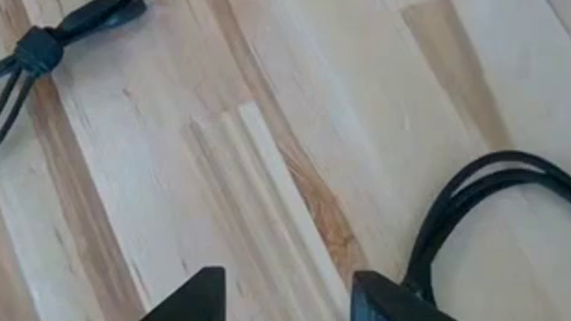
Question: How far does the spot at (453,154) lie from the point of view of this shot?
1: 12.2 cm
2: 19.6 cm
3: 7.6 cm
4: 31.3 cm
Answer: 4

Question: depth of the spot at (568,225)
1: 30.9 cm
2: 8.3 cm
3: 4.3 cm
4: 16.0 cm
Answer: 1

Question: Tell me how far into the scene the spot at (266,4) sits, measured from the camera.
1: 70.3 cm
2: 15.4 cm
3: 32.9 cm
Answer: 3

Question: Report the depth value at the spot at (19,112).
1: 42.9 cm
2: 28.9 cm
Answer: 2

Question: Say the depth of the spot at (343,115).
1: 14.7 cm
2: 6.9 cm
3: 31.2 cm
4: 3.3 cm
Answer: 3

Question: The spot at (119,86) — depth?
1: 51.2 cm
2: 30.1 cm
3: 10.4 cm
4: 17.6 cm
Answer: 2

